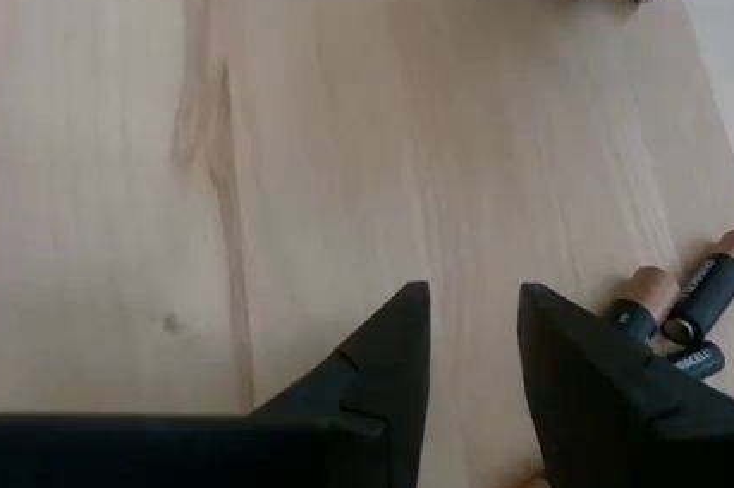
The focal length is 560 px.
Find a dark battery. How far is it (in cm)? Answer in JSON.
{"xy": [717, 280], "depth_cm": 17.1}
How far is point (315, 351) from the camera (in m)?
0.121
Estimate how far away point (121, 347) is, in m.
0.105
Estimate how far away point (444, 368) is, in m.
0.133
